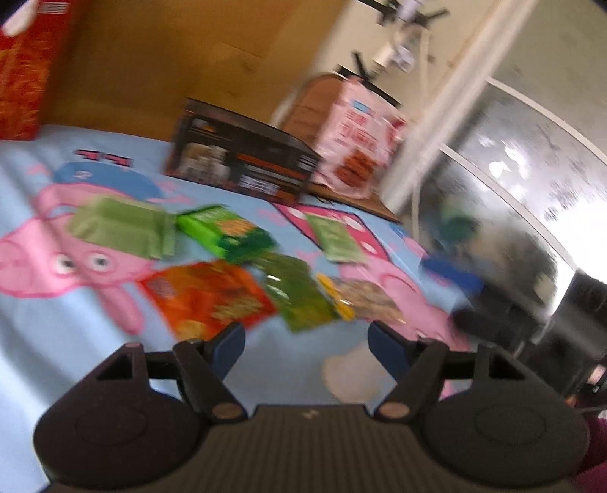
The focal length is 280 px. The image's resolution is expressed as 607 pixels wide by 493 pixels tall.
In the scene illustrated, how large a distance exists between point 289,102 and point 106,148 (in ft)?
1.193

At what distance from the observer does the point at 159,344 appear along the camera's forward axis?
0.484ft

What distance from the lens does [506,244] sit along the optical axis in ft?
1.962

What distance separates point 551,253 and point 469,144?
374mm

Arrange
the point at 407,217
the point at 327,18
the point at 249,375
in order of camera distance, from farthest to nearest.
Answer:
the point at 407,217
the point at 327,18
the point at 249,375

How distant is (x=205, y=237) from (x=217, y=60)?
0.348 meters

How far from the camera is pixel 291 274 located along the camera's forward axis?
256 mm

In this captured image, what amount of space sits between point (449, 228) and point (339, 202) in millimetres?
375

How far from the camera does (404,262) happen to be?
47.5 cm

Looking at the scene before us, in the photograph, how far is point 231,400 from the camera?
64 mm

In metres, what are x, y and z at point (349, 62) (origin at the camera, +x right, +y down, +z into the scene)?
(0.083, -0.421, 0.491)

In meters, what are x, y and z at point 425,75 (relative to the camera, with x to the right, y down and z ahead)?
(0.314, -0.503, 0.602)

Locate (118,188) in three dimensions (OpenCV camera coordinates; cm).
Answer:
(-19.4, -7.2, 23.0)

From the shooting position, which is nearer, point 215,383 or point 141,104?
point 215,383

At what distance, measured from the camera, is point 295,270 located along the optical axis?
264mm

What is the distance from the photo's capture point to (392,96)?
60.9cm

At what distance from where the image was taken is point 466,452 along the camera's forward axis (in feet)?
0.137

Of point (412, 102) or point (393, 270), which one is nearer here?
point (393, 270)

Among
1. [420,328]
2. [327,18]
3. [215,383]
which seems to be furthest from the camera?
[327,18]

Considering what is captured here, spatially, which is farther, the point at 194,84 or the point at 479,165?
the point at 479,165

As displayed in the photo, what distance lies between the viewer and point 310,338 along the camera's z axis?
22.4 cm

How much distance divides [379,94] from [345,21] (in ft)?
0.708

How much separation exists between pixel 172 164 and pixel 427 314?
0.393m
